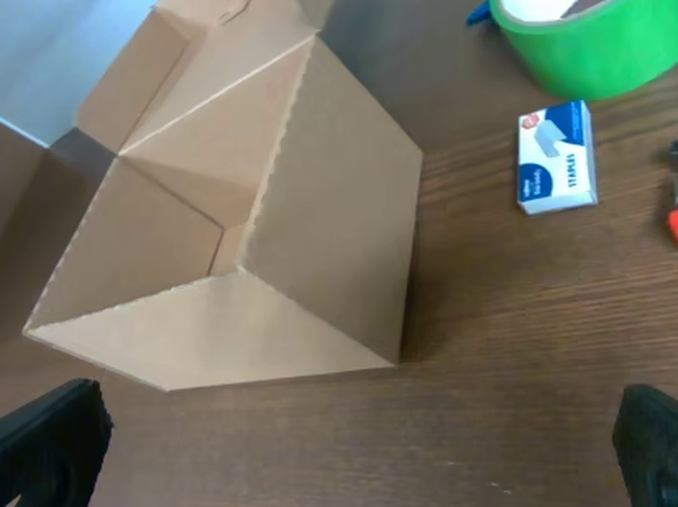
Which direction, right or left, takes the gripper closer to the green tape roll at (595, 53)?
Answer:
right
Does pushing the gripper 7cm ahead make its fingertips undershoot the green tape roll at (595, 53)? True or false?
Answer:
True
